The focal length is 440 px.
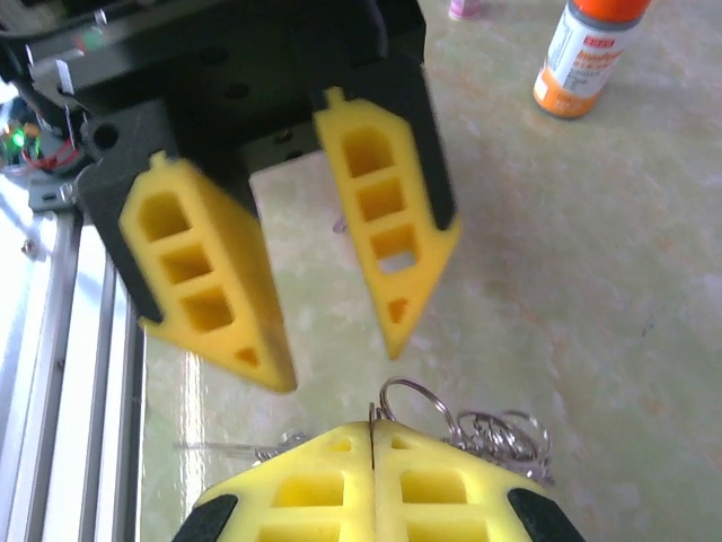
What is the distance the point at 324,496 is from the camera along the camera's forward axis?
7.3 cm

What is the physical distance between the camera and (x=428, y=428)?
0.877 ft

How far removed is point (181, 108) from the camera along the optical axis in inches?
4.43

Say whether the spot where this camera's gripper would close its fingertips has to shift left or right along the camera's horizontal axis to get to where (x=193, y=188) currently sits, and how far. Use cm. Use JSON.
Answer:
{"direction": "left", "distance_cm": 4.1}

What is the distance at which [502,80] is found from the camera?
401mm

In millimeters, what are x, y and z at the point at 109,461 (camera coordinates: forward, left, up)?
(263, 154, -115)

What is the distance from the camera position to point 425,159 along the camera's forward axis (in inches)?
3.97

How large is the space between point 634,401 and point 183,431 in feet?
0.922

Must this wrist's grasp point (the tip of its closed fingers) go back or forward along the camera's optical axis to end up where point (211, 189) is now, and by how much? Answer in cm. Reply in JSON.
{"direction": "forward", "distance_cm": 1.9}

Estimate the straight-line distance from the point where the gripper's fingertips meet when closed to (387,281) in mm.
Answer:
36

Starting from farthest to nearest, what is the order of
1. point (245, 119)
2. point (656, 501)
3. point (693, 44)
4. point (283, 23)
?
point (693, 44) → point (656, 501) → point (245, 119) → point (283, 23)

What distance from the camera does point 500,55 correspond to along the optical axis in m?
0.417

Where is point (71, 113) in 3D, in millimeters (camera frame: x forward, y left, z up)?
(339, 229, 124)

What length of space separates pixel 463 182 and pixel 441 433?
191 millimetres

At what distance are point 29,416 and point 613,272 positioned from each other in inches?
15.82

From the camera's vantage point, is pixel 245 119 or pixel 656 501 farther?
pixel 656 501

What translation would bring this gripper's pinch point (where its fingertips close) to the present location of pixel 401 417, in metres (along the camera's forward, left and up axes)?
(0.178, -0.021, -0.053)

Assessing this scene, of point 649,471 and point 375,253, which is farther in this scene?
point 649,471

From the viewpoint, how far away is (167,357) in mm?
289

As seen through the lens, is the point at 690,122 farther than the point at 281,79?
Yes

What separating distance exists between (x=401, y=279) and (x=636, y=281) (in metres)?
0.276

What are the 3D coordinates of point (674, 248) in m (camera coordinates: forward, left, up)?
(0.320, -0.228, 0.017)

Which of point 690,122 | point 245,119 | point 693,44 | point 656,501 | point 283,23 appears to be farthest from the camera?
point 693,44

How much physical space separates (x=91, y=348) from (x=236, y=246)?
9.57 inches

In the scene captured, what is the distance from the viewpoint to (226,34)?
9.8cm

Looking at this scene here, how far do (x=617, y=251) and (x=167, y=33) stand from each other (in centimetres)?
32.2

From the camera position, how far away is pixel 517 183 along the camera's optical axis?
0.349 meters
